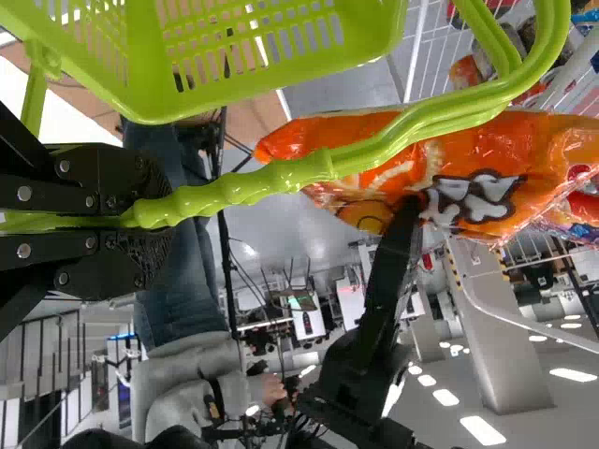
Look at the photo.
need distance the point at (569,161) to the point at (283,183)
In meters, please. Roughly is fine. 0.17 meters
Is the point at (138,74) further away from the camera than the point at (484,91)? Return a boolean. true
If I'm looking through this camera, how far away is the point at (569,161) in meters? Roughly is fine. 0.20 meters
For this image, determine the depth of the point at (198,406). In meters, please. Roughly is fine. 1.00 meters
